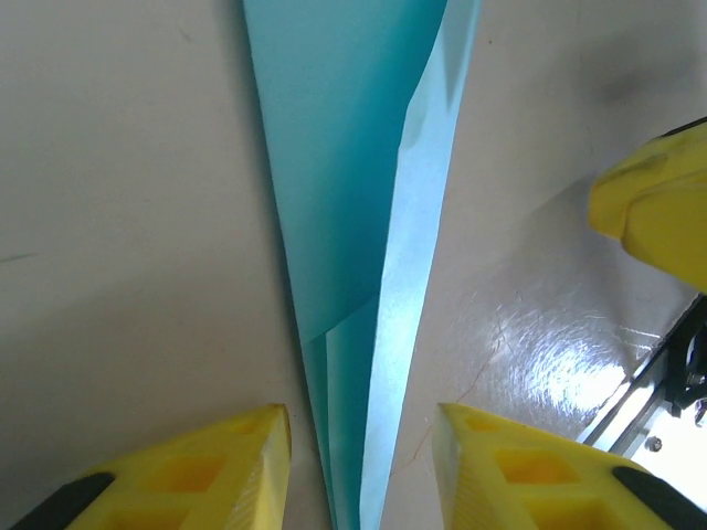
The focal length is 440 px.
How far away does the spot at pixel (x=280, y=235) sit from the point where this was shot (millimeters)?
92 mm

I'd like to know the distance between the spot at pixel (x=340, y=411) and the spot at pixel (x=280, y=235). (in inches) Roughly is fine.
2 in

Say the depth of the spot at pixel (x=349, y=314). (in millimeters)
100 mm

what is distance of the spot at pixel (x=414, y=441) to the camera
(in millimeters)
133 mm

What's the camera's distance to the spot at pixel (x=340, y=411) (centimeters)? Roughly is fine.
10 cm

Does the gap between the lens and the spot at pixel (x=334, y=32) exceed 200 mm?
no

